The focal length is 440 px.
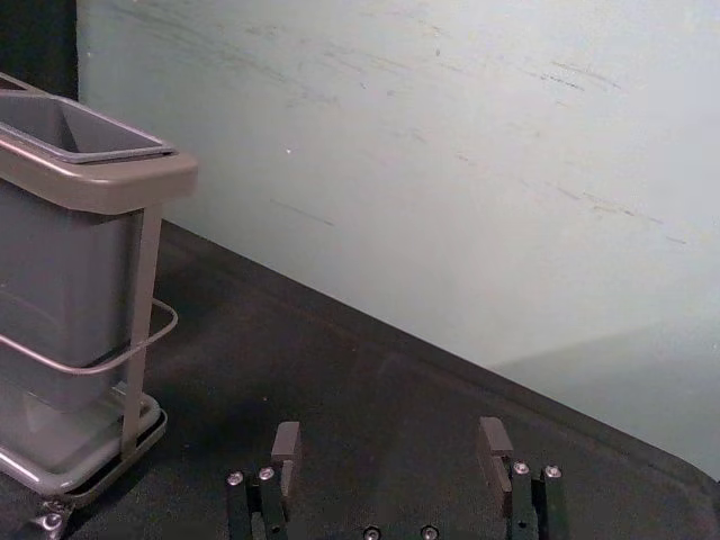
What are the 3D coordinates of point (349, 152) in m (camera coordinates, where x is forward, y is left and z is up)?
(0.692, 0.015, 0.186)

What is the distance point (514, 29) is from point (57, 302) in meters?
0.60

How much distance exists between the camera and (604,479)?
33.4 centimetres

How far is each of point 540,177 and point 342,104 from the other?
1.013 feet

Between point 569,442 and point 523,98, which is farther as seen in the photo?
point 523,98

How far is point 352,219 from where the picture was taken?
731 mm

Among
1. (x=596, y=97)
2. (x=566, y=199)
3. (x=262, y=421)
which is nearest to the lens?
(x=262, y=421)

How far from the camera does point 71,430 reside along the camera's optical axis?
218 millimetres

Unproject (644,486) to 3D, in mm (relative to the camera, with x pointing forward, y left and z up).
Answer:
(341, -221, -168)

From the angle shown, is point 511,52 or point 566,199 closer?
point 511,52

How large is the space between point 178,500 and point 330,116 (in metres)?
0.58

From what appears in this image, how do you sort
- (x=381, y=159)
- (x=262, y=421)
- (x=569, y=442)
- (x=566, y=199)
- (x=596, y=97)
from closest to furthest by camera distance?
(x=262, y=421), (x=569, y=442), (x=596, y=97), (x=566, y=199), (x=381, y=159)

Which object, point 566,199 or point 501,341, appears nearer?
point 566,199

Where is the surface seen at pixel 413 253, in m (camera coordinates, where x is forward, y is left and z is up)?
(0.719, -0.088, 0.028)

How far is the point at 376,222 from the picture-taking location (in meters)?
0.72

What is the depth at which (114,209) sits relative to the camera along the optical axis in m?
0.14

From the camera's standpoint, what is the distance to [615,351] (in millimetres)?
672

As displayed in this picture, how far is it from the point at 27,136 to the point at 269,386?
8.37 inches

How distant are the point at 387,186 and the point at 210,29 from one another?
14.64 inches

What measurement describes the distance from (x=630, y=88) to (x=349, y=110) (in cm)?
37.5

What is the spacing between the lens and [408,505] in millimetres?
264

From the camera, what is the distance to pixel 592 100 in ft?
1.86

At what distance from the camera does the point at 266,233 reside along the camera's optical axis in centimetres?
79.2
